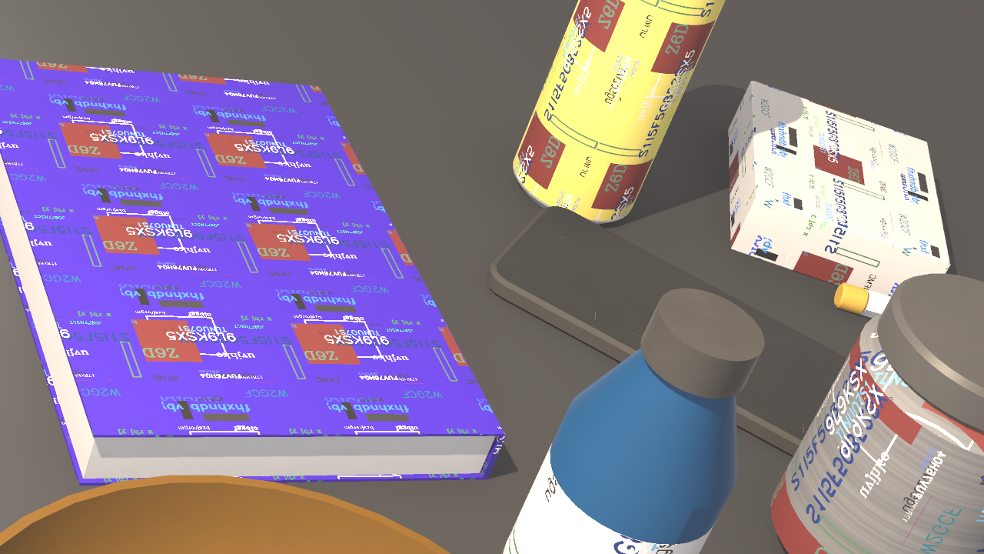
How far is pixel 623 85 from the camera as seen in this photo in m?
0.795

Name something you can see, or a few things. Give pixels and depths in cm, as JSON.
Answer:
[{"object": "book", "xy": [223, 286], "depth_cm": 68.4}, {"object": "box", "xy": [832, 194], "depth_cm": 86.7}]

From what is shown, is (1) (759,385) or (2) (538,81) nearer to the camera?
(1) (759,385)

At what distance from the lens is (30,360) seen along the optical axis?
653mm

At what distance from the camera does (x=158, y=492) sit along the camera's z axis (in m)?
0.552

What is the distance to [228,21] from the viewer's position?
34.37 inches

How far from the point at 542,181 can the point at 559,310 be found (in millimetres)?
81

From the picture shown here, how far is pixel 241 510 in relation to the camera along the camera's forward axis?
1.856ft

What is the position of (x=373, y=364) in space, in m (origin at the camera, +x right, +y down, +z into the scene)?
(-0.039, 0.029, 0.677)

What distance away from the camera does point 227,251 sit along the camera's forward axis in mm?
701

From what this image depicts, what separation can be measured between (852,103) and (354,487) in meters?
0.451

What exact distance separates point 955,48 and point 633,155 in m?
0.368

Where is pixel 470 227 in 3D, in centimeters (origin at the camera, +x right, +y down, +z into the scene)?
(-0.9, -2.0, 80.5)

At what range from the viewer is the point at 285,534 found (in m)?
0.571

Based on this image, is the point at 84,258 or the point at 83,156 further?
the point at 83,156

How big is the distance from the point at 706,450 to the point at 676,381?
22mm

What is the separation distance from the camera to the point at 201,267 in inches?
27.11
